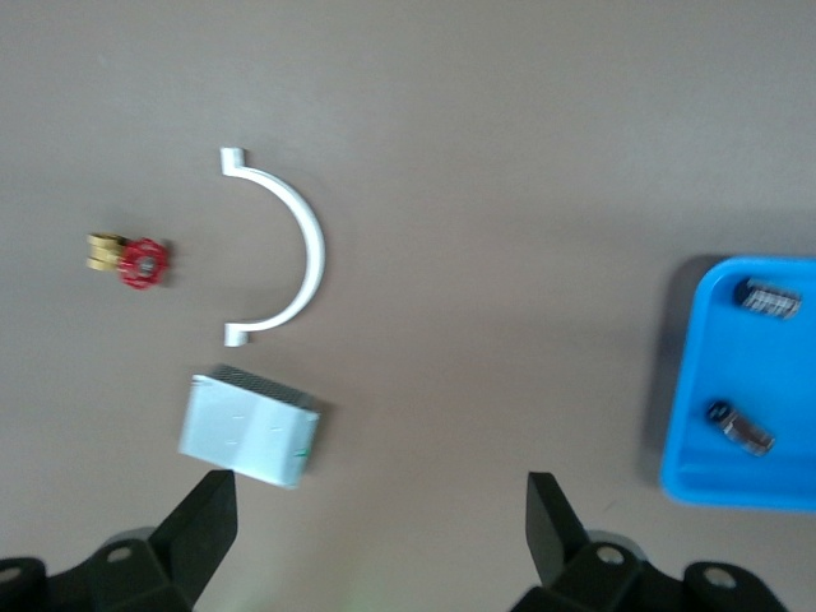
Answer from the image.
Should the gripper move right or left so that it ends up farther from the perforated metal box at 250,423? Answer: right
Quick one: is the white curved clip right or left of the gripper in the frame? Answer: left
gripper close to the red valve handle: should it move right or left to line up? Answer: left
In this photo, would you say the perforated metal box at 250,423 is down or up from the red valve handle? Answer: down
